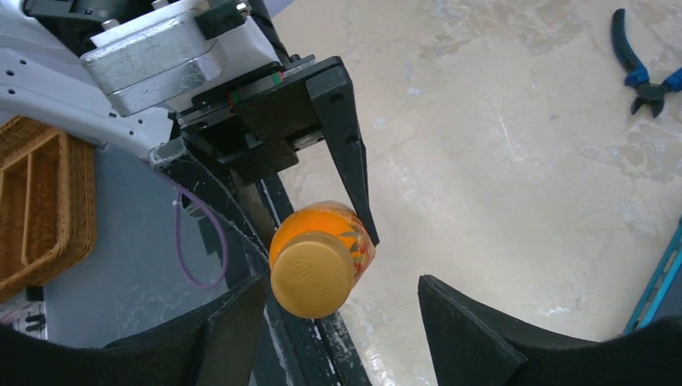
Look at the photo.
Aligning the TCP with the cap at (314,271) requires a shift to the left.
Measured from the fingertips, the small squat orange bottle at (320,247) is 1.0 inches away.
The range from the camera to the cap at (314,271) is 6.5 inches.
